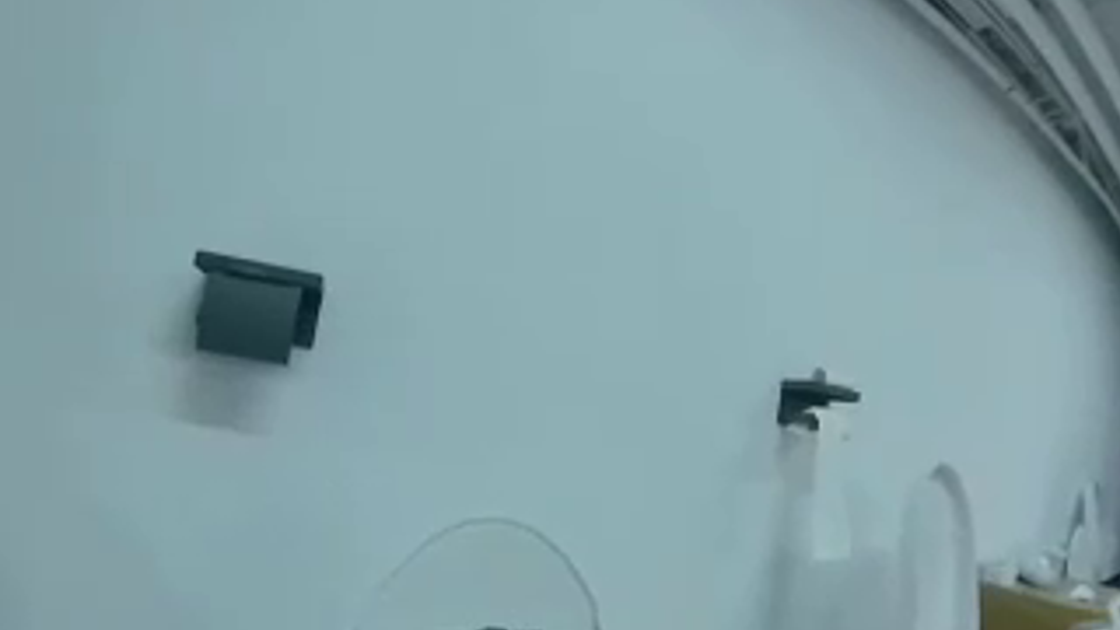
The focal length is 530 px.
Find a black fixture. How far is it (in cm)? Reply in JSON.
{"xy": [260, 313], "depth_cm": 67.2}
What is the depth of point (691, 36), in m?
1.015
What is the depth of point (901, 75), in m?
1.287
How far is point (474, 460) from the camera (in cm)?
86.6
